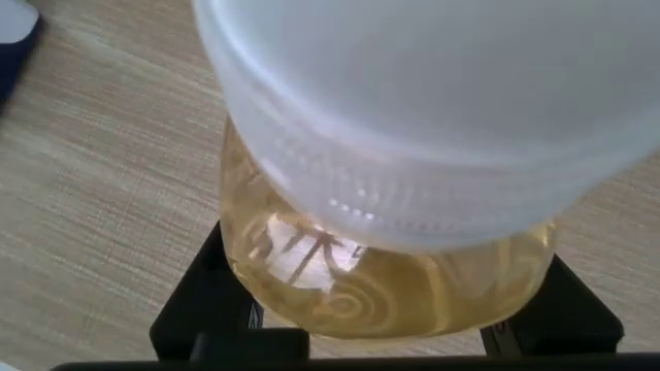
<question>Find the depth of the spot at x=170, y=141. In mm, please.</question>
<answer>209 mm</answer>
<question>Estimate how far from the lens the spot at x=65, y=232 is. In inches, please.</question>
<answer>7.9 in</answer>
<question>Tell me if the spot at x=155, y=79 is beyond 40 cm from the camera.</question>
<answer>Nope</answer>
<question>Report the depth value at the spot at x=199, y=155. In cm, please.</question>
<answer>20.6 cm</answer>
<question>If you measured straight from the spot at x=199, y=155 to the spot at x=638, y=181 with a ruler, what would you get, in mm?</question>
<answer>256 mm</answer>
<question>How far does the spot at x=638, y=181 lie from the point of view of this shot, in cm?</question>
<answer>19.0 cm</answer>
